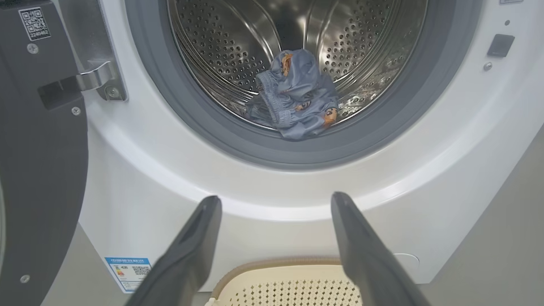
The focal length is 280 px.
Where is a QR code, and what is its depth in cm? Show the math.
Position in the image: (31, 15)
Endpoints: (29, 8), (40, 38)
Size in pixels = √((40 − 29)² + (38 − 8)²) = 32 px
Physical size ≈ 1.9 cm
Distance from the camera = focal length × physical size / size in pixels = 280 × 1.9 / 32 = 16.6 cm
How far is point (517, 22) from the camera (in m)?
0.253
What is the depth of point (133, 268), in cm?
42.6
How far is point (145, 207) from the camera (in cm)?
34.2
